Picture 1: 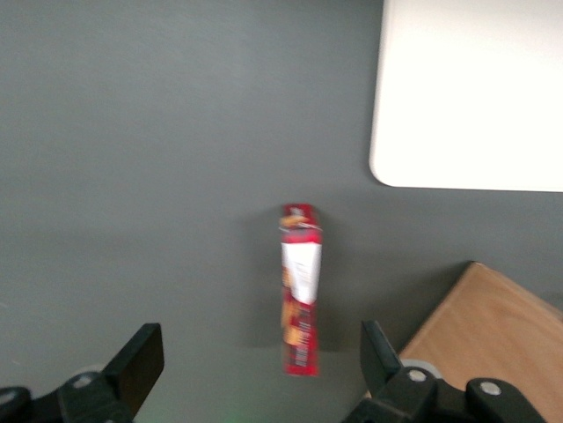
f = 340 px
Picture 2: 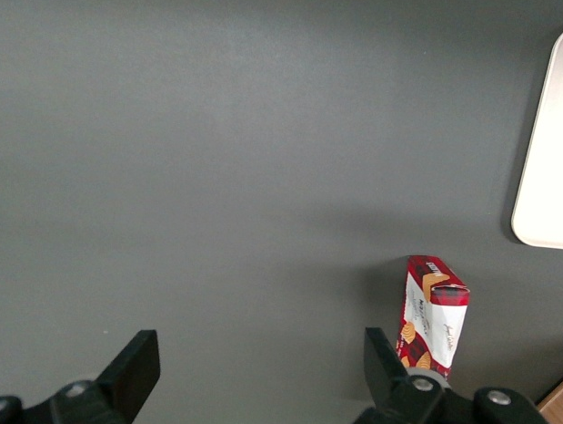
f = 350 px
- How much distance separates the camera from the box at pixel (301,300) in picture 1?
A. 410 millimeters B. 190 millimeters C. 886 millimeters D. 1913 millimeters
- A.
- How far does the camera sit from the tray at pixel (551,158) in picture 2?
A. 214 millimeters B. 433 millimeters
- B.
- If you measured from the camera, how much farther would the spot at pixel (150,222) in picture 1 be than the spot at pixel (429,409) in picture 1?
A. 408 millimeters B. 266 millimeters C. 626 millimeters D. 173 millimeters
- A.
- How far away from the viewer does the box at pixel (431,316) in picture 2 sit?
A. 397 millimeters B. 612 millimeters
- A.
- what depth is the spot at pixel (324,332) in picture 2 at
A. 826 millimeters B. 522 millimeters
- B.
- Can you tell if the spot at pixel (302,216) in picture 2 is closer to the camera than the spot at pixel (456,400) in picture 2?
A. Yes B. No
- B.
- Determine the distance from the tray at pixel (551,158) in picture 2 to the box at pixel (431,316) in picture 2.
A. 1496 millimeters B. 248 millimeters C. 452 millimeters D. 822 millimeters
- B.
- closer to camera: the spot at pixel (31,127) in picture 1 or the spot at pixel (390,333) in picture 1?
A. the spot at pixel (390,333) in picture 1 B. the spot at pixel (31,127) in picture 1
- B.
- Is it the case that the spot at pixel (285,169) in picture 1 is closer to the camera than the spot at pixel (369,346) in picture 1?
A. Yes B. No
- B.
